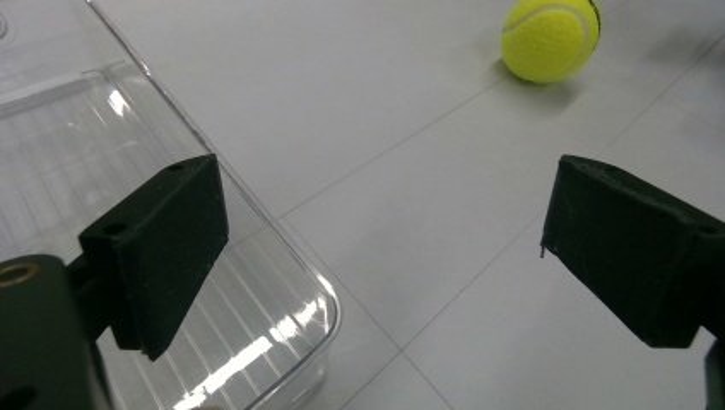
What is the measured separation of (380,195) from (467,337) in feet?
0.291

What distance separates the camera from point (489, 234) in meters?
0.209

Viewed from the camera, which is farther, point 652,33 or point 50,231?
point 652,33

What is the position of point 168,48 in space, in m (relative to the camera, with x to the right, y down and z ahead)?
(-0.144, -0.116, 0.273)

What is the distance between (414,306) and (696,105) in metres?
0.308

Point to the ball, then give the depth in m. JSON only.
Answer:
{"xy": [549, 38], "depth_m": 0.250}

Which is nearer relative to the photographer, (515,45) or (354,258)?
(354,258)

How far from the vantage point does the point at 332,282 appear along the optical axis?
182 millimetres

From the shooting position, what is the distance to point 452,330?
175 mm

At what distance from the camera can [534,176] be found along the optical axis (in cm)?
23.9

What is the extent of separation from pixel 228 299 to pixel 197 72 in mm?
172

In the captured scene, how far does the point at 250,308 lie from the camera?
17.0cm

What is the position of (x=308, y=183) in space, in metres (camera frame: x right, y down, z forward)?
(-0.031, -0.013, 0.214)

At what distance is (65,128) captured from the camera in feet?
0.719

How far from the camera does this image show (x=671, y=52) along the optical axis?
1.143ft

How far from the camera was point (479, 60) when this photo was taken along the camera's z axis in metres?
0.306

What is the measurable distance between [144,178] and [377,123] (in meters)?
0.144
